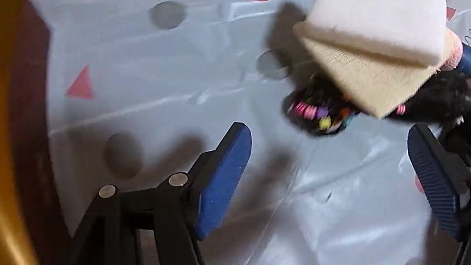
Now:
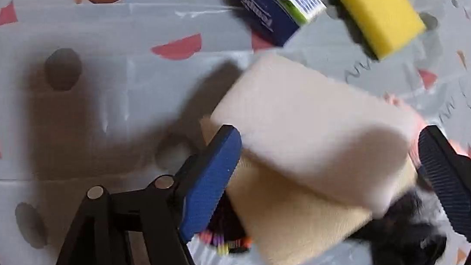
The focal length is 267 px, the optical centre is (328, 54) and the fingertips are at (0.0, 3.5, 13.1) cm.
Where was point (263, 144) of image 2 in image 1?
[350, 27]
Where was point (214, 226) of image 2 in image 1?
[315, 103]
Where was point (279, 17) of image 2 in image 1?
out of view
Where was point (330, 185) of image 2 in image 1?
[400, 48]
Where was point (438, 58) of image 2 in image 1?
out of view
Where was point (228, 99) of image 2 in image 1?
[318, 3]
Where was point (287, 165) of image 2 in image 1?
[369, 36]
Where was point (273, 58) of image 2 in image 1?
out of view
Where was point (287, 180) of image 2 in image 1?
[368, 53]
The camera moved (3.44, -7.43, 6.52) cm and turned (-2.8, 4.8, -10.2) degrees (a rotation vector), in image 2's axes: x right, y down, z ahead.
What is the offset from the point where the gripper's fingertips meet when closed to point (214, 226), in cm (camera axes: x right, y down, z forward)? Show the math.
Same point in image 1: (315, 103)
Lens distortion: too large to triangulate
Estimated depth ≈ 11.3 cm
Right of the camera ≈ -6.2 cm
Down from the camera ≈ 9.3 cm
Offset = (right, down, depth) - fingertips = (-6.2, 9.3, 11.3) - (0.0, 3.5, 13.1) = (-6.2, 5.8, -1.8) cm
Between the fingers? no
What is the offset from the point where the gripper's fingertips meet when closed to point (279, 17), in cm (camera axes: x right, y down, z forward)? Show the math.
Same point in image 1: out of view, so can't triangulate
Estimated depth ≈ 18.2 cm
Right of the camera = (x - centre x) * depth / focal length = (279 - 328) * 18.2 / 267 = -3.3 cm
Down from the camera = (y - centre y) * depth / focal length = (17 - 54) * 18.2 / 267 = -2.5 cm
Offset = (right, down, depth) - fingertips = (-3.3, -2.5, 18.2) - (0.0, 3.5, 13.1) = (-3.3, -6.0, 5.1) cm
Between the fingers? no
